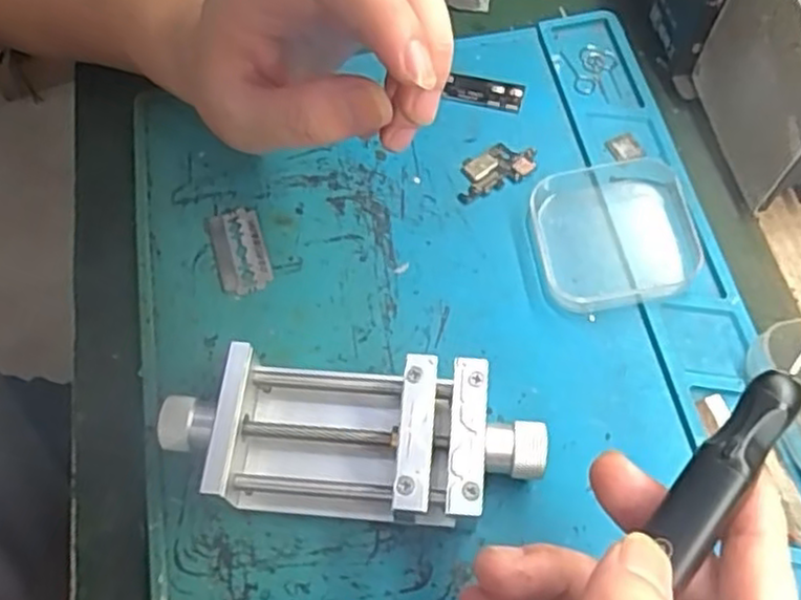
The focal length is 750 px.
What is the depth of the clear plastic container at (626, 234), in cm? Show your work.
Edge pixels: (537, 253), (690, 215)
Physical size ≈ 6.8 cm
Size in the image = √((690 - 537)² + (253 - 215)²) = 158 px
Depth = focal length × physical size / size in the image = 750 × 6.8 / 158 = 32.3 cm
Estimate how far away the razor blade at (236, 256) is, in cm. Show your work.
Edge pixels: (228, 211), (251, 292)
Physical size ≈ 3.8 cm
Size in the image = √((251 - 228)² + (292 - 211)²) = 84 px
Depth = focal length × physical size / size in the image = 750 × 3.8 / 84 = 33.9 cm
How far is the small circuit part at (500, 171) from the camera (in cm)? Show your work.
Edge pixels: (457, 197), (536, 162)
Physical size ≈ 4.0 cm
Size in the image = √((536 - 457)² + (197 - 162)²) = 86 px
Depth = focal length × physical size / size in the image = 750 × 4.0 / 86 = 34.9 cm
